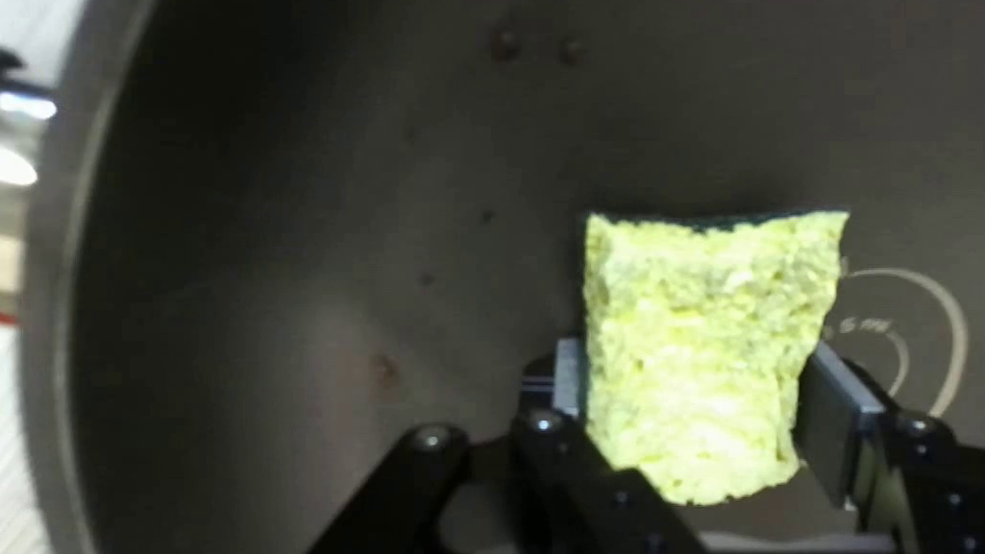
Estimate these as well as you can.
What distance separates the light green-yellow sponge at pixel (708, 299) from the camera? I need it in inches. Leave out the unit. 6
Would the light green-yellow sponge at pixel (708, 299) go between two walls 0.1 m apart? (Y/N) Y
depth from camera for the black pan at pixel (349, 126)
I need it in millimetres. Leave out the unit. 138
